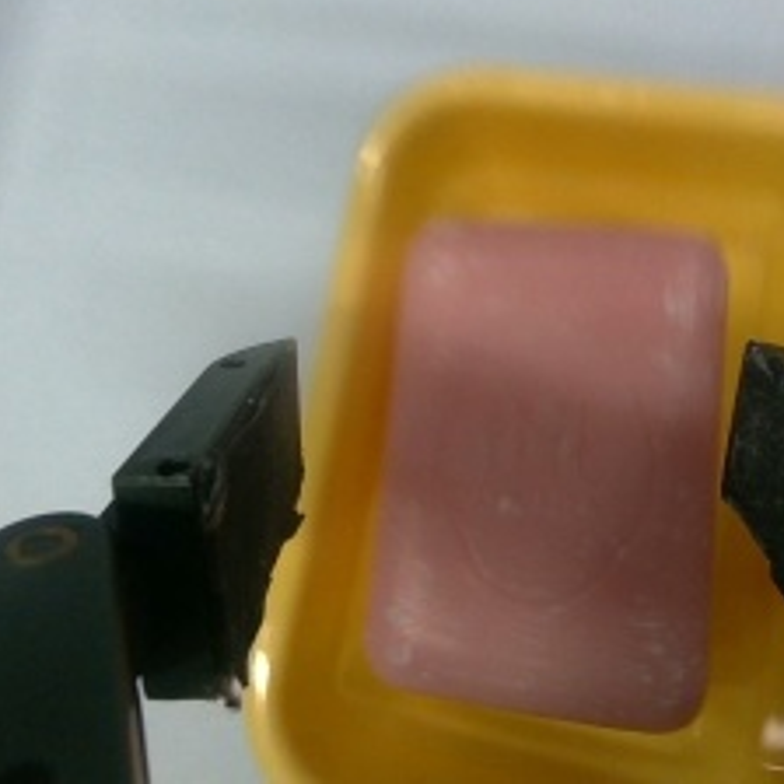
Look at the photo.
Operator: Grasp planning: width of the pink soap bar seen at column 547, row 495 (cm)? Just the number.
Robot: 5.0
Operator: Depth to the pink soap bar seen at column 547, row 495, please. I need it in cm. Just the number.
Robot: 11.6
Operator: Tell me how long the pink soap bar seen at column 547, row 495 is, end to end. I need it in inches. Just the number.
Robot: 2.9
